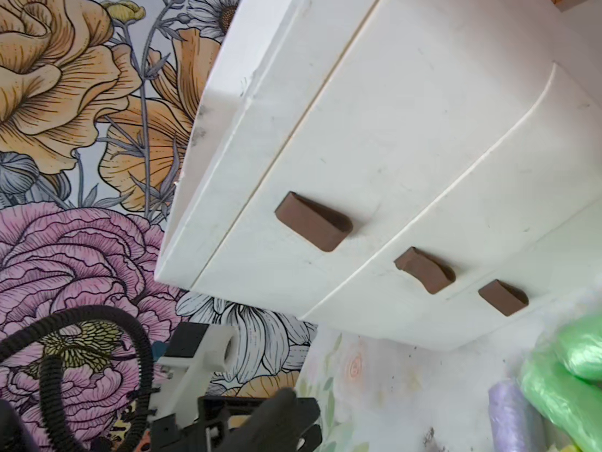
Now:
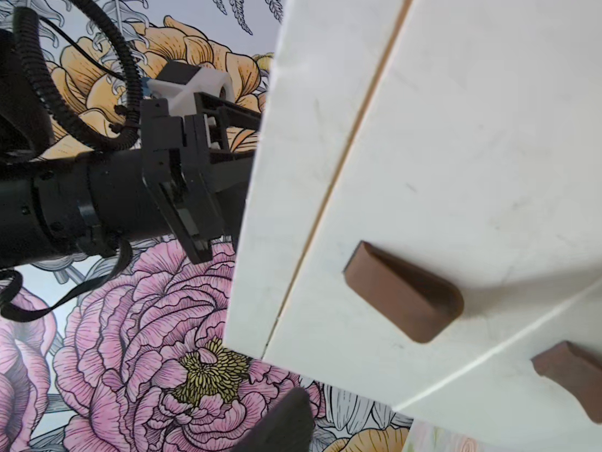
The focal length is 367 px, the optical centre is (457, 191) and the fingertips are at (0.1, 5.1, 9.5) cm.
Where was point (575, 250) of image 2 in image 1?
[411, 193]
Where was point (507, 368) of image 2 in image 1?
[380, 269]
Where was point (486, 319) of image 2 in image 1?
[365, 237]
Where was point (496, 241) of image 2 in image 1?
[370, 190]
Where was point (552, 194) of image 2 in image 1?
[402, 165]
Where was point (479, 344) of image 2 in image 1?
[362, 254]
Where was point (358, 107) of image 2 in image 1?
[296, 121]
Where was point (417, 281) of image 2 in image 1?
[325, 214]
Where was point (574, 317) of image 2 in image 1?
[415, 231]
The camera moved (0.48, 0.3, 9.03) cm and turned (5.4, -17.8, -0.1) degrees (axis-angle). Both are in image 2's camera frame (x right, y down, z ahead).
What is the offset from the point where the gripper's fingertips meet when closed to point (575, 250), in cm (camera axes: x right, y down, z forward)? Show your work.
Same point in image 1: (411, 193)
Lens distortion: small
Without the rotation = (411, 193) rotated by (-5.4, 17.8, 0.1) degrees = (526, 228)
Disparity in x = 526 − 575 = -49 px
Pixels from centre = 526 − 457 = 69 px
Depth = (focal length × move right − pixels from centre × move ahead) / disparity = (367 × 0.48 − 69 × 9.03) / (-49) = (176.16 − 623.07) / (-49) = -446.91 / (-49) = 9.1 cm
Right of the camera = (x − centre x) × depth / focal length = (575 − 457) × 9.1 / 367 = 2.9 cm
Down from the camera = (y − centre y) × depth / focal length = (250 − 191) × 9.1 / 367 = 1.5 cm
From the fingertips = (right, down, depth) − fingertips = (2.9, 1.5, 9.1) − (0.1, 5.1, 9.5) = (2.8, -3.6, -0.4) cm
Between the fingers? no
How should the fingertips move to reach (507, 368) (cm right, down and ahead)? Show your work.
Same point in image 1: (380, 269)
Lens distortion: small
Without the rotation = (380, 269) rotated by (-5.4, 17.8, 0.1) degrees = (495, 305)
Disparity in y = 305 − 368 = -63 px
Pixels from centre = 305 − 191 = 114 px
Depth = (focal length × move down − pixels from centre × move ahead) / disparity = (367 × 0.3 − 114 × 9.03) / (-63) = (110.1 − 1029.42) / (-63) = -919.32 / (-63) = 14.6 cm
Right of the camera ≈ 2.0 cm
Down from the camera ≈ 6.6 cm
From the fingertips = (right, down, depth) − fingertips = (2.0, 6.6, 14.6) − (0.1, 5.1, 9.5) = (1.9, 1.5, 5.1) cm
Between the fingers? no
